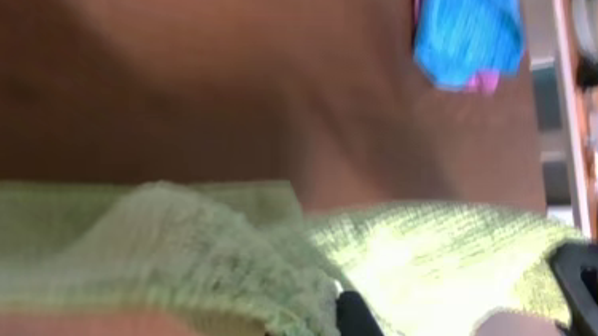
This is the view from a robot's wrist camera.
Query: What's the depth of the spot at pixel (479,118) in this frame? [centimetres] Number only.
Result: 74.1
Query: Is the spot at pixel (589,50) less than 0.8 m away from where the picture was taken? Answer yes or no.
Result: no
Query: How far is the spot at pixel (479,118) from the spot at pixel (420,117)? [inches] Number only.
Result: 7.3
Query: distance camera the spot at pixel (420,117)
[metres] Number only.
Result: 0.599
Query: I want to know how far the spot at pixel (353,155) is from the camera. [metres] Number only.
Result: 0.490
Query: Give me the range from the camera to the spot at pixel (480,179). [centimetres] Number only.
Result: 72.9
